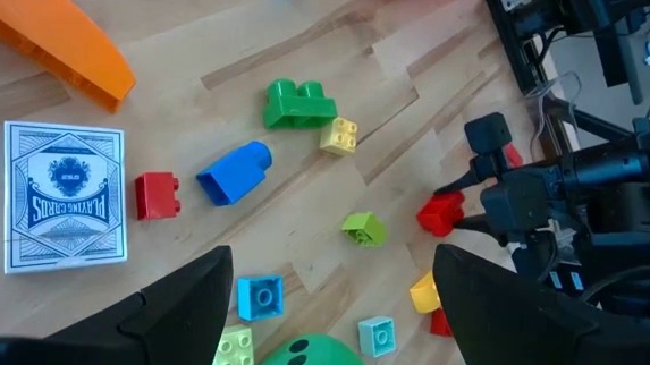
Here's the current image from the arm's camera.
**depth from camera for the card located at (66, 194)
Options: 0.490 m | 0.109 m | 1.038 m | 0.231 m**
0.231 m

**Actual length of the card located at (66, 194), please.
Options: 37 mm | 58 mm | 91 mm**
91 mm

